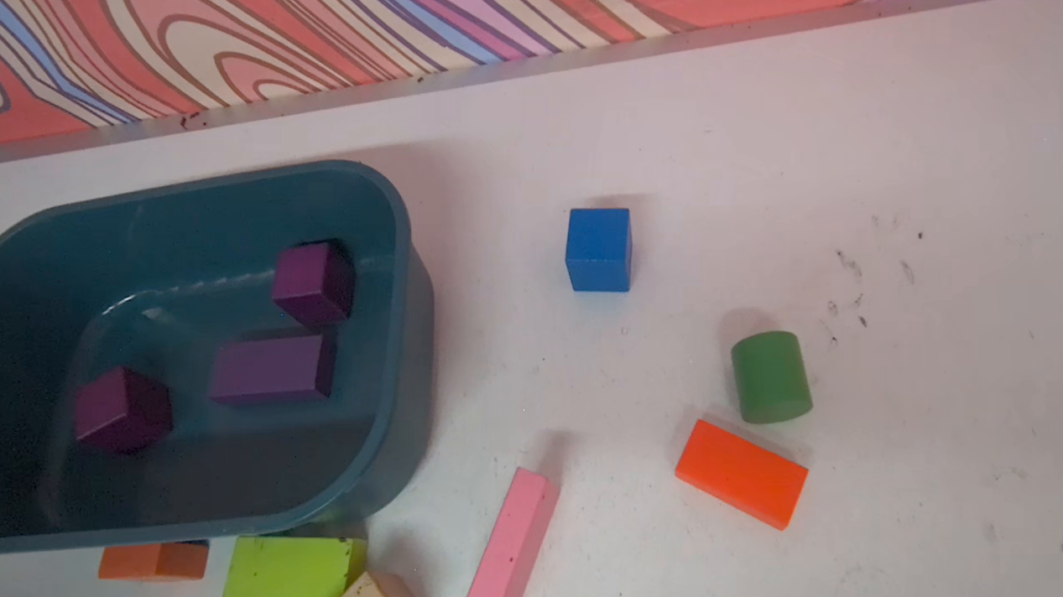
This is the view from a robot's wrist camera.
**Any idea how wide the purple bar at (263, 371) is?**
Something like 3.3 centimetres.

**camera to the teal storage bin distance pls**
About 33.9 centimetres from the camera.

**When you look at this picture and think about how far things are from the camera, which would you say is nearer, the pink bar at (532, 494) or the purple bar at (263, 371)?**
The pink bar is the nearer one.

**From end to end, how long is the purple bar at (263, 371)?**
Around 6.6 centimetres, longest side.

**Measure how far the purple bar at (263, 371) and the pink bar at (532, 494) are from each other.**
About 16.4 centimetres, straight-line.

